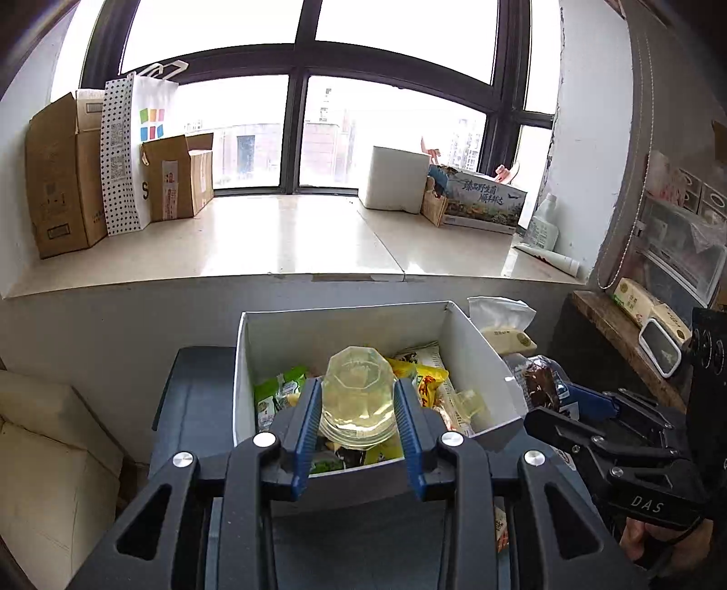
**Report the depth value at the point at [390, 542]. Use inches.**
8.6 in

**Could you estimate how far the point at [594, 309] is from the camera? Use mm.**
479 mm

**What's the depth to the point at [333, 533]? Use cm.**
22.2 cm

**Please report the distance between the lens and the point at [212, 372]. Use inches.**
14.8 in

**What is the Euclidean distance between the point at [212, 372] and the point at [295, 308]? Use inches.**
6.4 in

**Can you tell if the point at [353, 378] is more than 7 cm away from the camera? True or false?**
true

